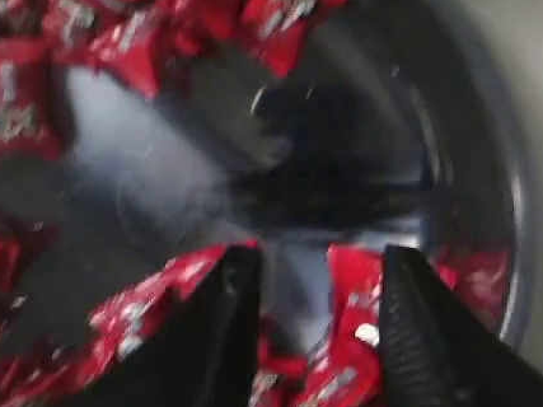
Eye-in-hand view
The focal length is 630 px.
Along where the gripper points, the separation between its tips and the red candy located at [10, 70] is 9.4 centimetres.
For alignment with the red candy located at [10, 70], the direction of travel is left.
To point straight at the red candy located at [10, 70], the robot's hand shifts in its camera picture up.
